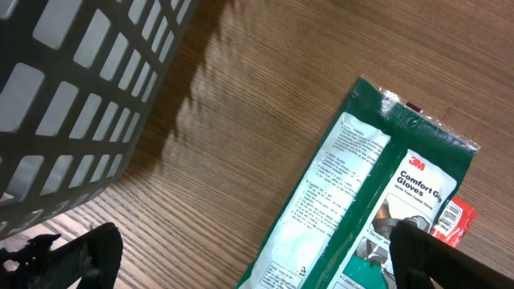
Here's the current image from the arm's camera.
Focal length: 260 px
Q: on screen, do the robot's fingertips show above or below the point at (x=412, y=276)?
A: above
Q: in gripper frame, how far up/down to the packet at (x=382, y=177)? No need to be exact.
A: 6 centimeters down
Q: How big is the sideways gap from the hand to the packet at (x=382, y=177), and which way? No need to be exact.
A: 12 centimeters to the right
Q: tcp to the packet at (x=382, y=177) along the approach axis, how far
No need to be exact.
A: roughly 14 centimeters
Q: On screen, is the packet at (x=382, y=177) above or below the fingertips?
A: above
